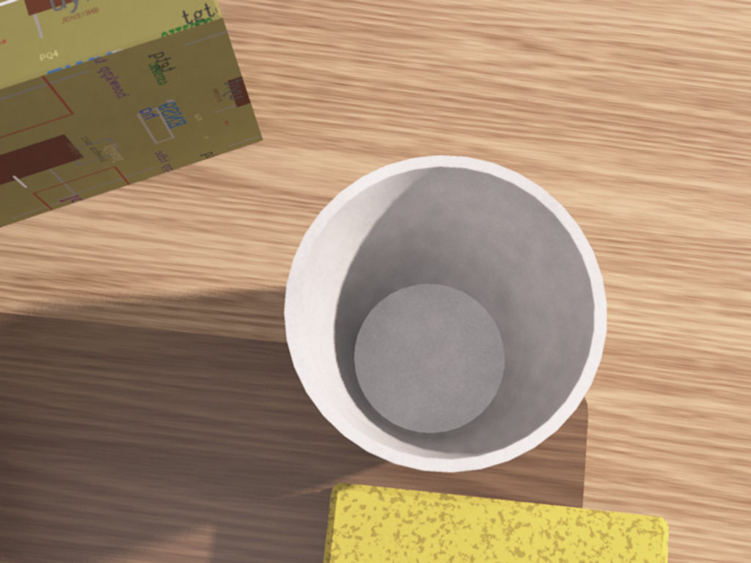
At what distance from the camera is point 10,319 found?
1.111 feet

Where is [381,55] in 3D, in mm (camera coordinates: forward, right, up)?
(359, 2, 82)

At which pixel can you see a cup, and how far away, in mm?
(445, 314), 334 mm

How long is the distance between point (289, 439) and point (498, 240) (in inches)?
3.96

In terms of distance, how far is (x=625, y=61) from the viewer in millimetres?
358

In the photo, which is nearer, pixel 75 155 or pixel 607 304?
pixel 75 155

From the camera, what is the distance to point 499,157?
351 millimetres

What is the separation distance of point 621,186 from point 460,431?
0.107 m

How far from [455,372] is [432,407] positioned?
1.4 centimetres

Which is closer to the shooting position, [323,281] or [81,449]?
[323,281]

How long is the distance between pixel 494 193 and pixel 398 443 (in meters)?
0.071

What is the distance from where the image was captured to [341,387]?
0.930 ft

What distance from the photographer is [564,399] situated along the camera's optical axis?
24.4 cm

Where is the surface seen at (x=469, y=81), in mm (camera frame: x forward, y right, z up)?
(357, 34, 72)

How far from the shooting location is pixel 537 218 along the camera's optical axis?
10.24 inches

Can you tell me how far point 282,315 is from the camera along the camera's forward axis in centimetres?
33.9

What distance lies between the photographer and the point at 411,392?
32.8 centimetres

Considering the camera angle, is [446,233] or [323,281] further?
[446,233]
